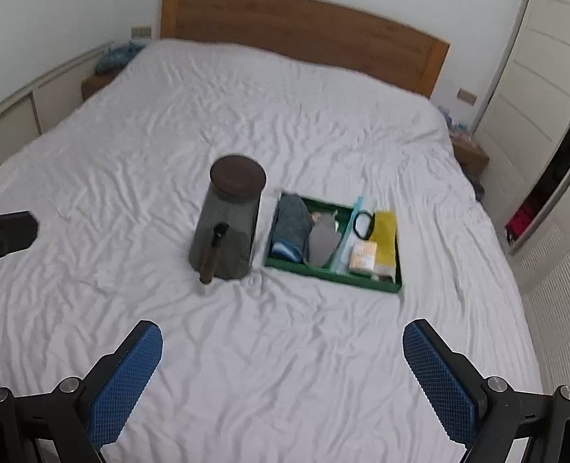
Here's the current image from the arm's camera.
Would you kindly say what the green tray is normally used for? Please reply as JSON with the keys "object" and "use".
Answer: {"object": "green tray", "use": "holding and carrying small items together"}
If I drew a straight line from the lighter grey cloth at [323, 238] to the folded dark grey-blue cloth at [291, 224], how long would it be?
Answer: 6.7 cm
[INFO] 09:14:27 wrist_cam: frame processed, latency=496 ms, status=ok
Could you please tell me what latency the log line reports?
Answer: 496 ms
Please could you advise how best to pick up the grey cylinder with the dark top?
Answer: Grip its body firmly, keeping it upright
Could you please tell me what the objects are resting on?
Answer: A bed with a white sheet
